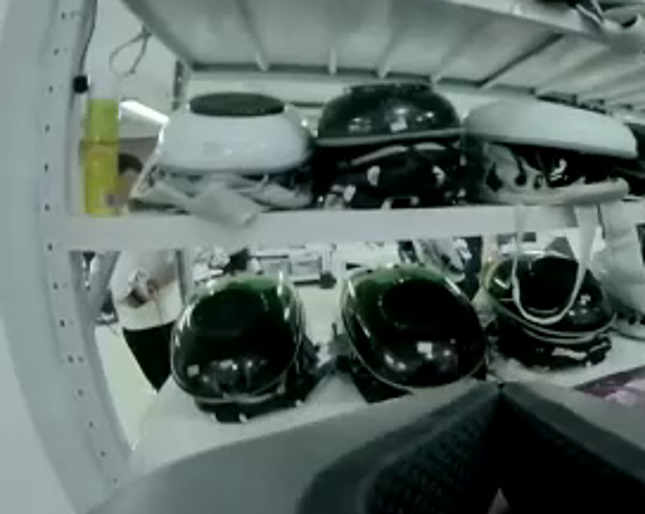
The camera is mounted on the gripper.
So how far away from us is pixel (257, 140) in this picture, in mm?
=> It's roughly 599 mm from the lens.
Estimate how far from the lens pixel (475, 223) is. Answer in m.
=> Around 0.576 m.
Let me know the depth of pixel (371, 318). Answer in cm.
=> The camera is 79.5 cm from pixel (371, 318).
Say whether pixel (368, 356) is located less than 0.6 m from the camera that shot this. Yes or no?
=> no
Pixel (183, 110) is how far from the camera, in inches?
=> 25.2 in or so.
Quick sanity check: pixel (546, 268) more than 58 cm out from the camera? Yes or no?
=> yes
